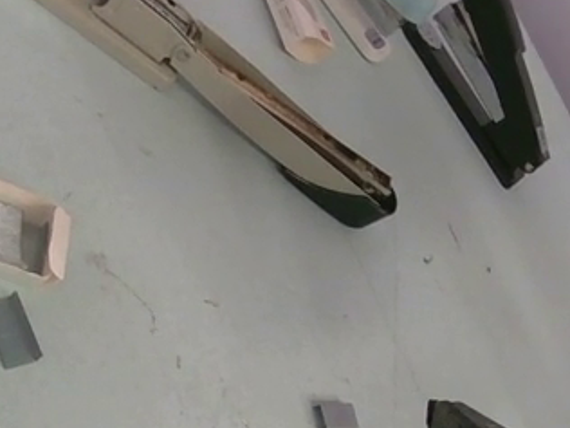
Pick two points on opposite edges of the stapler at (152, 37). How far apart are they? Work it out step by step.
Real size ≈ 3.7 cm
Edges: (129, 70), (178, 4)
Apparent size = √((178 - 129)² + (70 - 4)²) = 82 px
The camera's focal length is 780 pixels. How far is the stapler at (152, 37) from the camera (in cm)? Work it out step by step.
Distance = focal length × real size / apparent size = 780 × 3.7 / 82 = 35.2 cm
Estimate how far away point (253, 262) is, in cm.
37.3
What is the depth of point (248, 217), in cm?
38.4
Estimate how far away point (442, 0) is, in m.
0.66
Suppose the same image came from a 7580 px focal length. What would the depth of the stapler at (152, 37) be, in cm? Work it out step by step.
Distance = focal length × real size / apparent size = 7580 × 3.7 / 82 = 342.0 cm
